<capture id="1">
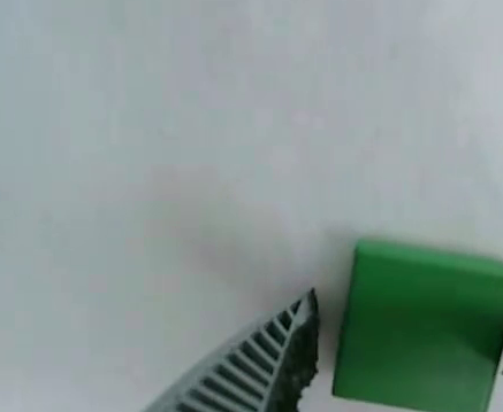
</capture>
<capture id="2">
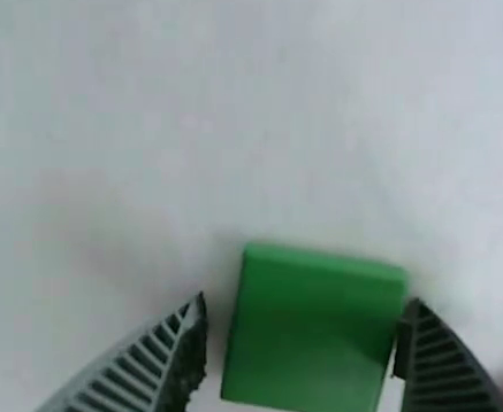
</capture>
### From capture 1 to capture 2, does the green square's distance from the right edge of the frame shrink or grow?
grow

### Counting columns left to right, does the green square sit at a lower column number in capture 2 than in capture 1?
yes

